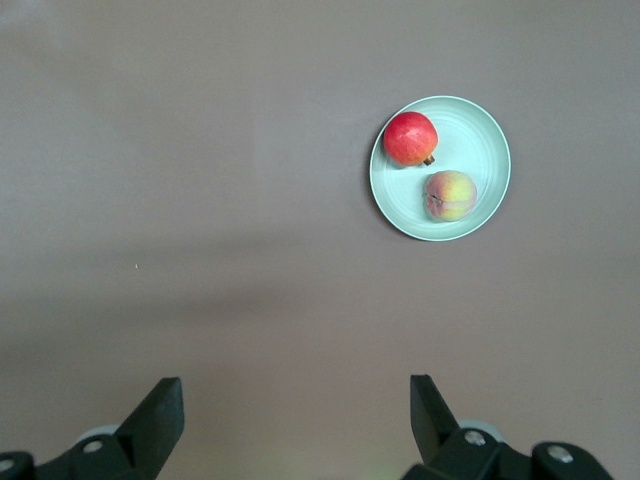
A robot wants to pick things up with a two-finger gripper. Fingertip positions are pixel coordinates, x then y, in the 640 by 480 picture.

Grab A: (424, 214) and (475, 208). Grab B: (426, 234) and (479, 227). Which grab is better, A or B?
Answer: A

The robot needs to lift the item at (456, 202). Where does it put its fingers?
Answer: [[445, 225], [453, 167]]

